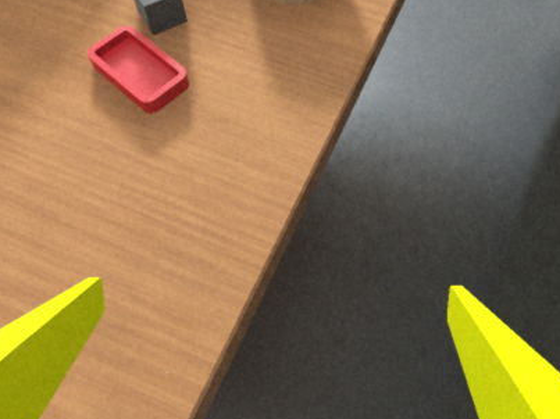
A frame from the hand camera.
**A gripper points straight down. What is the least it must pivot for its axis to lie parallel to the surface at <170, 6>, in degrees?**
Approximately 0°

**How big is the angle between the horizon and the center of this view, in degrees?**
Approximately 62°

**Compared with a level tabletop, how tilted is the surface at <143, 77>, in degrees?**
Approximately 0°

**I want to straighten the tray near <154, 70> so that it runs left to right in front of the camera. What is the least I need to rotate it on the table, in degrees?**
Approximately 44°

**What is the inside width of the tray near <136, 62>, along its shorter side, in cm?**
Approximately 3.0 centimetres

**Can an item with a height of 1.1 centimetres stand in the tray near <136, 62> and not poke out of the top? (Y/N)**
N

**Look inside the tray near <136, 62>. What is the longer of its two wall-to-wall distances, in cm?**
Approximately 6.1 centimetres

